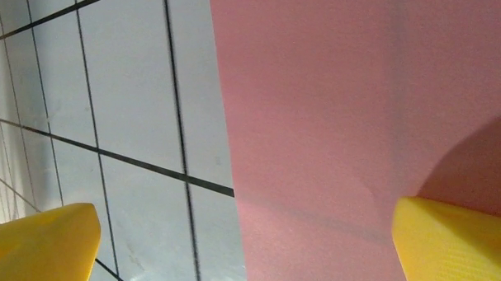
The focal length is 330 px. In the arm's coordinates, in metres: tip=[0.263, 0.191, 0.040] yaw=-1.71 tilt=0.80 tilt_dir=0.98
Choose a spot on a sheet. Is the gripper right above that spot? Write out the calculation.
Sheet: at (328, 86)
Going straight down, the gripper lands at: (302, 184)
Offset right in the picture ≈ 0.010 m
Offset up in the picture ≈ 0.036 m
Picture right, in the arm's axes = (cos(yaw), sin(yaw)) = (cos(-1.71), sin(-1.71)) = (-0.139, -0.990)
Picture up, in the arm's axes = (-sin(yaw), cos(yaw)) = (0.990, -0.139)
Move = offset right × picture right + offset up × picture up = 0.010 × (-0.139, -0.990) + 0.036 × (0.990, -0.139) = (0.034, -0.015) m
New position = tip + move = (0.263, 0.191) + (0.034, -0.015) = (0.297, 0.176) m
Distance to move = √(0.034² + (-0.015)²) = 0.037 m
Lined up (within 0.02 m)? 0.037 ≥ 0.02, so no
